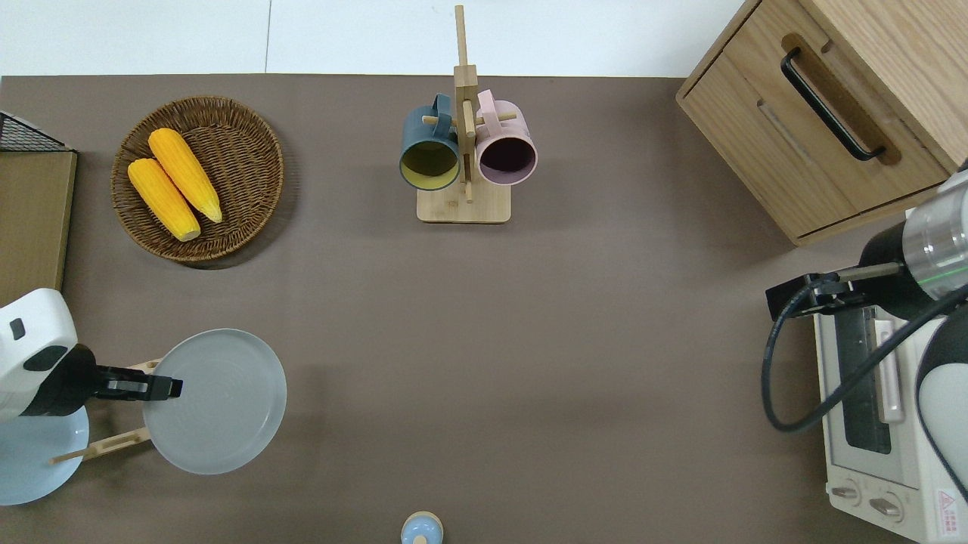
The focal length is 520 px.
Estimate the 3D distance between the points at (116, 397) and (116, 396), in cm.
0.1
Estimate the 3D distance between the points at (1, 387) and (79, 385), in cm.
7.2
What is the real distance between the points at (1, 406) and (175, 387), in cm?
18.7
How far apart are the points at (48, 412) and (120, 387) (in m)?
0.060
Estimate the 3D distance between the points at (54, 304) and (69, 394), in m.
0.096
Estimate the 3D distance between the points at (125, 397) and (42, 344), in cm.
14.5
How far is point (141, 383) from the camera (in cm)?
55.0
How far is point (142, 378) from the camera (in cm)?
55.3
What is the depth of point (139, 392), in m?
0.549
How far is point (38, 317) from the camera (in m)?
0.460
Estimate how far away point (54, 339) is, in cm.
45.2
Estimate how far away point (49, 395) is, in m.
0.489
